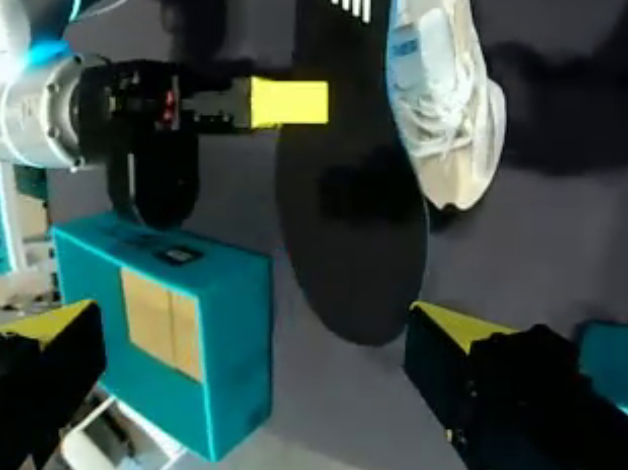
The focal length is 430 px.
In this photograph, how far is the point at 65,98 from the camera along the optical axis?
26.5 cm

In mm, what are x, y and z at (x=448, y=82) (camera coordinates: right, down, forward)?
(105, -111, 300)

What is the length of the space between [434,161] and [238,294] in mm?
295

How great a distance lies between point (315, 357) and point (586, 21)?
1.717 ft

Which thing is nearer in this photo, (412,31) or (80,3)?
(412,31)

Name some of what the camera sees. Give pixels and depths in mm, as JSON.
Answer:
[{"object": "insole", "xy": [349, 138], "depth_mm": 220}]

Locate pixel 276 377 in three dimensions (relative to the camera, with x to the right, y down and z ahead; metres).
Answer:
(-0.052, 0.224, 0.642)

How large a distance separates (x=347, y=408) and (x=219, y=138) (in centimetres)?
42.6

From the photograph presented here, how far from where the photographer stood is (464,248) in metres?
0.442

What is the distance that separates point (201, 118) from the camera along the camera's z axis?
0.232m

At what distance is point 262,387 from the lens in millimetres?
630

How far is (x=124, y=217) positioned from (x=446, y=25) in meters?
0.256

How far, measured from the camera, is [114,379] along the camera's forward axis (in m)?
0.712

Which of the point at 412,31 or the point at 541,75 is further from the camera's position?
the point at 541,75

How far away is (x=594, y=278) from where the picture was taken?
0.377 metres

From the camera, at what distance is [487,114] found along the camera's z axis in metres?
0.341

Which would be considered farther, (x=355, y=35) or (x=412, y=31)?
(x=412, y=31)

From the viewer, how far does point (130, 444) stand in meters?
3.028
